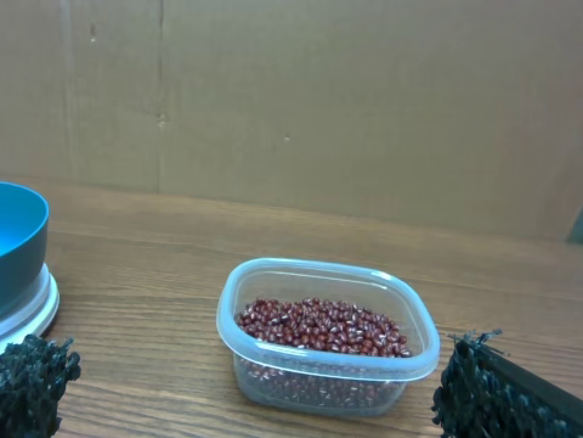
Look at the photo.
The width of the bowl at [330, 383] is 14.8cm.
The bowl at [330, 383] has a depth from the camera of 25.9cm.
